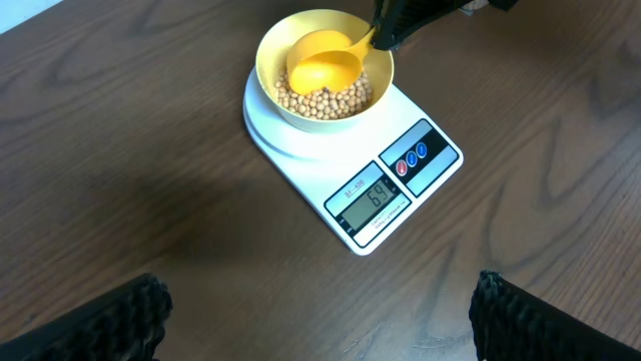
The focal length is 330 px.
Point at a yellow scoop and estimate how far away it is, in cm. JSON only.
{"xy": [324, 56], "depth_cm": 25.9}
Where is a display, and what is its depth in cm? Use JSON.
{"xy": [375, 199], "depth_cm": 30.5}
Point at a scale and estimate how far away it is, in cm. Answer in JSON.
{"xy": [366, 171], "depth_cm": 31.0}
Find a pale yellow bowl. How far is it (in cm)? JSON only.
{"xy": [310, 20], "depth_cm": 30.2}
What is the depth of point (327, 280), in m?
0.29
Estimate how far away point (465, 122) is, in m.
0.36
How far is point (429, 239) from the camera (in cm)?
31.1
